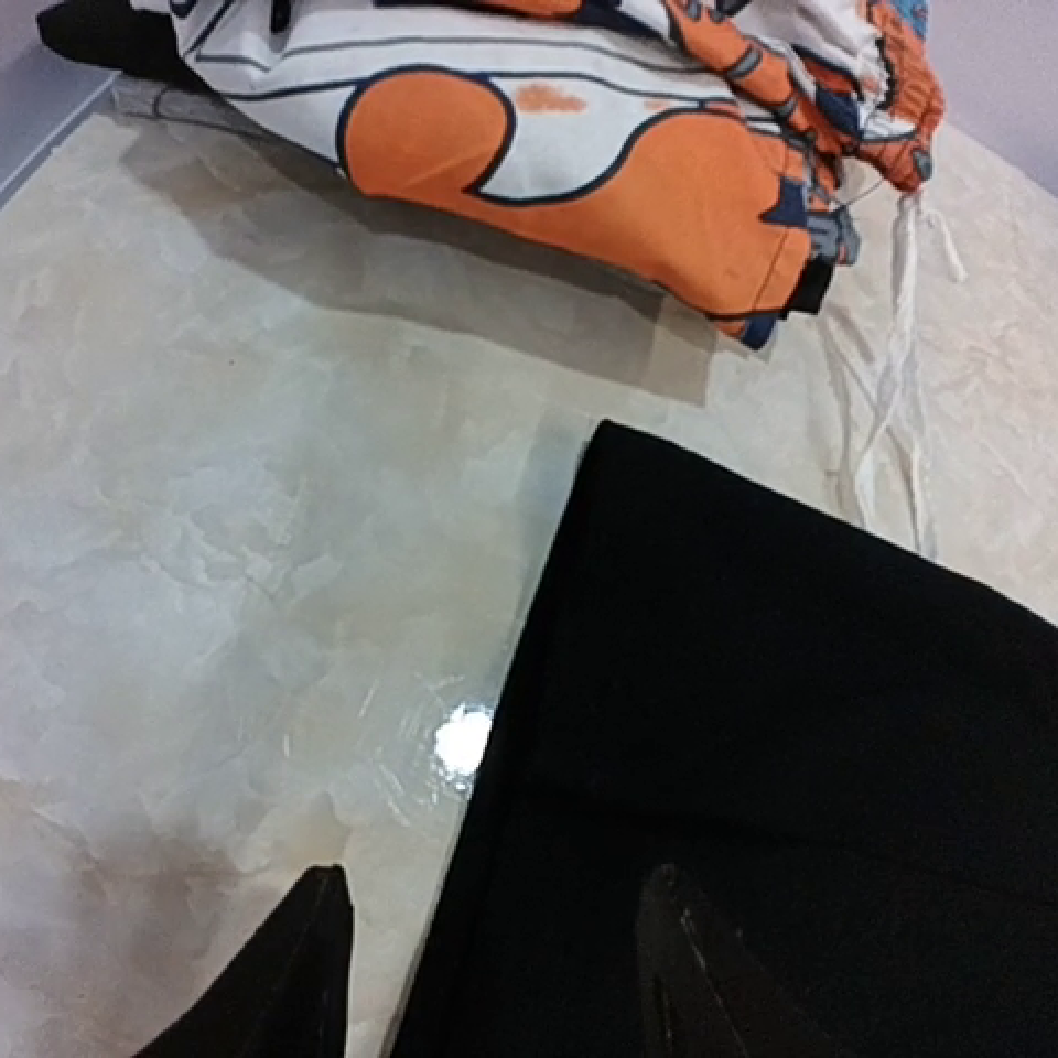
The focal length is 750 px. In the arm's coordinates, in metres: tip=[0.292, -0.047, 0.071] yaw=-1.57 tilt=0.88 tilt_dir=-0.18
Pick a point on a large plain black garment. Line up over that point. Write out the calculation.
Large plain black garment: at (935, 814)
Going straight down, the gripper lands at: (427, 878)
Error right in the picture ≈ 0.145 m
Error up in the picture ≈ 0.008 m
Picture right, in the arm's axes = (cos(yaw), sin(yaw)) = (cos(-1.57), sin(-1.57)) = (0.001, -1.000)
Picture up, in the arm's axes = (-sin(yaw), cos(yaw)) = (1.000, 0.001)
Move = error right × picture right + error up × picture up = 0.145 × (0.001, -1.000) + 0.008 × (1.000, 0.001) = (0.008, -0.145) m
Target = tip + move = (0.292, -0.047) + (0.008, -0.145) = (0.300, -0.192) m
Length of the move = √(0.008² + (-0.145)²) = 0.145 m
Lined up before moving (within 0.02 m)? 0.145 ≥ 0.02, so no
